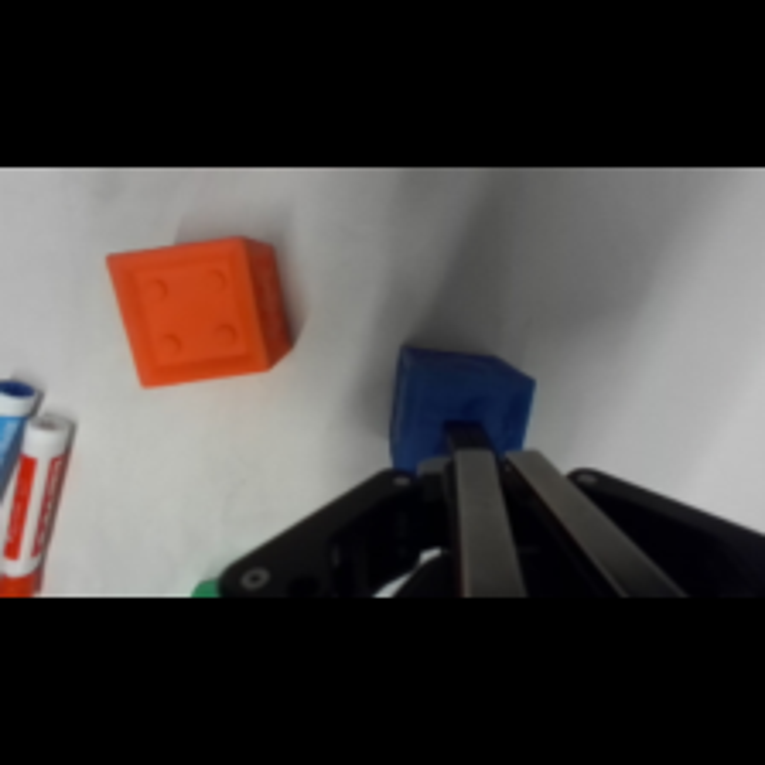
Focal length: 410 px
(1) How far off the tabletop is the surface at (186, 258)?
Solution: 1.9 in
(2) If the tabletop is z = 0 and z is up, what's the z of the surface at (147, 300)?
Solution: 1.9 in
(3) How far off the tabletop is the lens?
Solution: 8.6 in
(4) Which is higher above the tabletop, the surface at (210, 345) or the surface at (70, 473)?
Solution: the surface at (210, 345)
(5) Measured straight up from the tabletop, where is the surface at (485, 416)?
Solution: 2.0 in
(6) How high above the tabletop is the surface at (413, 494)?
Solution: 4.6 in
